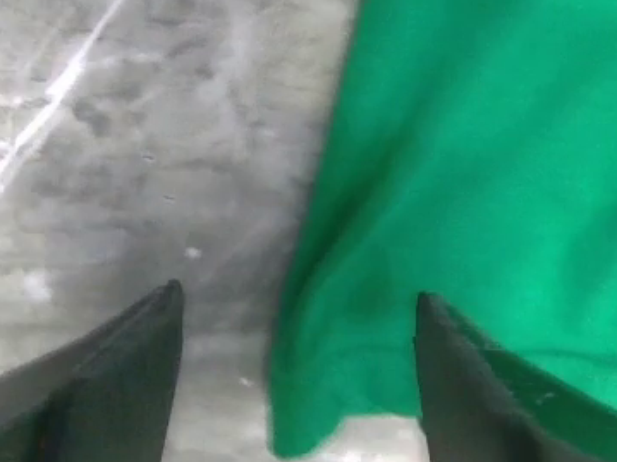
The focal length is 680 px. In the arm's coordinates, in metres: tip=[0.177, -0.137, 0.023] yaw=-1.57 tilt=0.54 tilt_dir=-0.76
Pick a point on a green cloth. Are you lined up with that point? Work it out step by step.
Green cloth: pixel (607, 100)
Spot straight below the gripper: (269, 260)
Offset right in the image ≈ 0.093 m
Offset up in the image ≈ 0.032 m
Image right, in the arm's axes = (cos(yaw), sin(yaw)) = (cos(-1.57), sin(-1.57)) = (0.001, -1.000)
Image up, in the arm's axes = (-sin(yaw), cos(yaw)) = (1.000, 0.001)
Move = offset right · image right + offset up · image up = 0.093 · (0.001, -1.000) + 0.032 · (1.000, 0.001) = (0.032, -0.093) m
New position = tip + move = (0.177, -0.137) + (0.032, -0.093) = (0.209, -0.230) m
Distance to move = √(0.032² + (-0.093)²) = 0.098 m
Lined up (within 0.02 m)? 0.098 ≥ 0.02, so no
